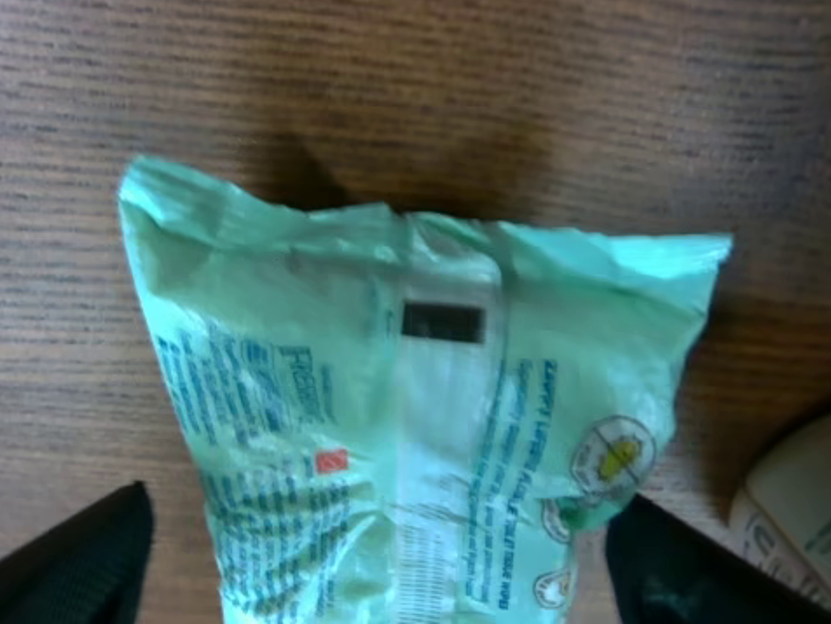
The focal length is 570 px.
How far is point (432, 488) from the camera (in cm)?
8.7
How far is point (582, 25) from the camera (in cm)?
8.4
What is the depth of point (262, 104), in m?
0.089
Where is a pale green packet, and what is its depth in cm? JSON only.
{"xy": [421, 360], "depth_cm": 7.8}
